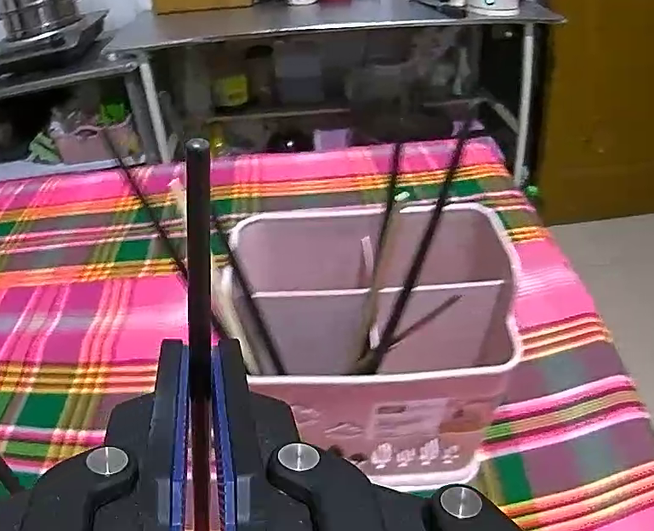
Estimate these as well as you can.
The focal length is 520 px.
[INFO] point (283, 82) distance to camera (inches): 61
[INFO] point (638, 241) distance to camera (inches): 64
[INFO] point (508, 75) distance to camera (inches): 59
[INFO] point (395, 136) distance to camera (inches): 55
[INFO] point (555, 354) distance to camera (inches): 15
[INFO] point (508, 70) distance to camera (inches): 59
